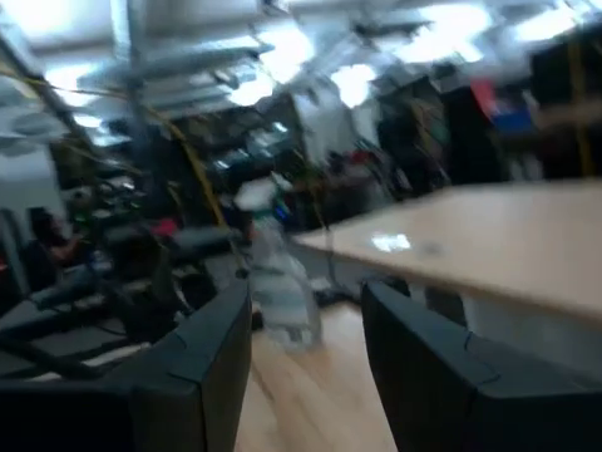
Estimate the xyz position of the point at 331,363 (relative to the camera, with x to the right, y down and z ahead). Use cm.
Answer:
(4.3, 19.8, 59.3)

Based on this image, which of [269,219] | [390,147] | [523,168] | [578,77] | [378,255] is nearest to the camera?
[269,219]

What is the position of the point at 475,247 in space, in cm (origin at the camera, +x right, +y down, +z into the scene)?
(36.5, 4.6, 89.2)

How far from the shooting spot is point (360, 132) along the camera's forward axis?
5030mm

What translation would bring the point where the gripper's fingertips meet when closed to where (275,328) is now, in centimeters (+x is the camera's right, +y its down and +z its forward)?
(-4.5, 15.2, 57.1)

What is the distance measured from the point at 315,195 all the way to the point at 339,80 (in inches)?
56.25

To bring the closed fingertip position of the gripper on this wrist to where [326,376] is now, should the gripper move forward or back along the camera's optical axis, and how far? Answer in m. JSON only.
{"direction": "forward", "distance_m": 0.454}

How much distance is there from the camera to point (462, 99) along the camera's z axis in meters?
3.64

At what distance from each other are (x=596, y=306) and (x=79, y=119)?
4.52 m

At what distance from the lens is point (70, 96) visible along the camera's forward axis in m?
3.92

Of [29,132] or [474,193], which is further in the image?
[29,132]

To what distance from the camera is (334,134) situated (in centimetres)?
503.6

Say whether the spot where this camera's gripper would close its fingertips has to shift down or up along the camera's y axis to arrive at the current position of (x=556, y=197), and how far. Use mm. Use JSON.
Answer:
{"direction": "up", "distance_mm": 98}

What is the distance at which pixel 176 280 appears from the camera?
0.60m

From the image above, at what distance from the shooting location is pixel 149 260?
0.57 meters

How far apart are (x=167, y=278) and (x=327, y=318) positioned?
1.066ft

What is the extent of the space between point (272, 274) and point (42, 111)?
14.047ft

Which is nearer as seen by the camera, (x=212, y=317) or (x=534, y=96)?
(x=212, y=317)

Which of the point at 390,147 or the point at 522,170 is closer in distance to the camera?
the point at 522,170

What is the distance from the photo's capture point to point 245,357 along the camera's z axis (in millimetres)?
96

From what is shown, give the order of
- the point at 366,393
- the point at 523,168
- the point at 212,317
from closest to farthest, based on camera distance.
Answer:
the point at 212,317 < the point at 366,393 < the point at 523,168

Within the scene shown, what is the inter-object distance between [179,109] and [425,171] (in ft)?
9.38

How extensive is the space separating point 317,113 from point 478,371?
5.12 m

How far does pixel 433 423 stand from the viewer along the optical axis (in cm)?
7.5

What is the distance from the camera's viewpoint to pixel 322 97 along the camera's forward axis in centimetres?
496.5

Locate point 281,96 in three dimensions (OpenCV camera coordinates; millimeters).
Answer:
(-244, -1565, 4926)

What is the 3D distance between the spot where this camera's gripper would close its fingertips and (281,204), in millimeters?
561
